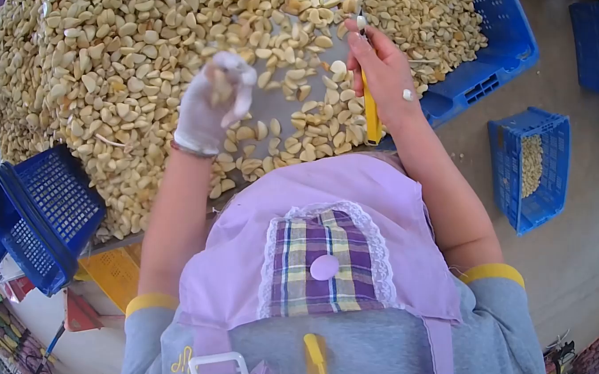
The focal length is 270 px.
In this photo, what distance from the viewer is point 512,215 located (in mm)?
1051

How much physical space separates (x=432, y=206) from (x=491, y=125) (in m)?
1.108

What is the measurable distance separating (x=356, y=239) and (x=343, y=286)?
4.7 cm

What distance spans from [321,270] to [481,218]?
254 millimetres

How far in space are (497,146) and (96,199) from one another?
153.5 centimetres

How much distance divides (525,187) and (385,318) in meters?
1.550

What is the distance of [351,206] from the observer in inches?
9.80

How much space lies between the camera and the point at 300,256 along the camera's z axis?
187 millimetres

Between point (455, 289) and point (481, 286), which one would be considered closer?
point (455, 289)

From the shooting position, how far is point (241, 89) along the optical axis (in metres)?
0.306

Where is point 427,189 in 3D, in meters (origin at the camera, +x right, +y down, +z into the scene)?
(0.161, 0.004, 0.319)

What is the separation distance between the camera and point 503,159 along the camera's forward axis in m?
1.062

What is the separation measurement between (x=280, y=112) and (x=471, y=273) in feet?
1.143

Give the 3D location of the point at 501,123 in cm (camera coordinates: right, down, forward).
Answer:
(97.1, -30.4, 102.1)

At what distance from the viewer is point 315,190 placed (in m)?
0.279

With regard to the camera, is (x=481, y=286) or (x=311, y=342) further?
(x=481, y=286)

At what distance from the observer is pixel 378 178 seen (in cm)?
27.3

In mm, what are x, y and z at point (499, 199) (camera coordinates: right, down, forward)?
(1102, 79, 1214)

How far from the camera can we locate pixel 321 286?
166 millimetres

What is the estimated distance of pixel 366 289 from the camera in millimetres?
165
